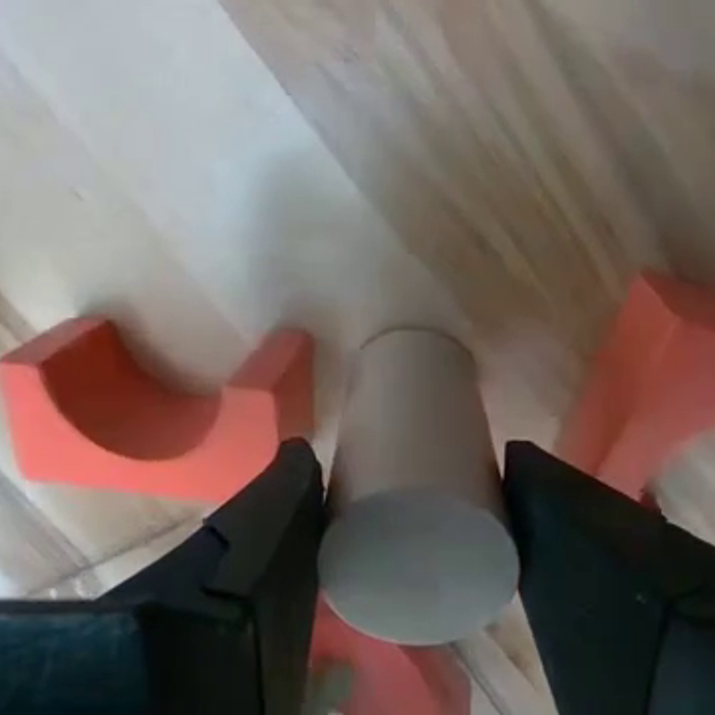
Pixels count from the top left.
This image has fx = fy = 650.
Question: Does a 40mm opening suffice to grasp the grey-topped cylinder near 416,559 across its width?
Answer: Yes

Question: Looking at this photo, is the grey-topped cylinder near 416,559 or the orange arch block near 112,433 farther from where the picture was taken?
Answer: The orange arch block

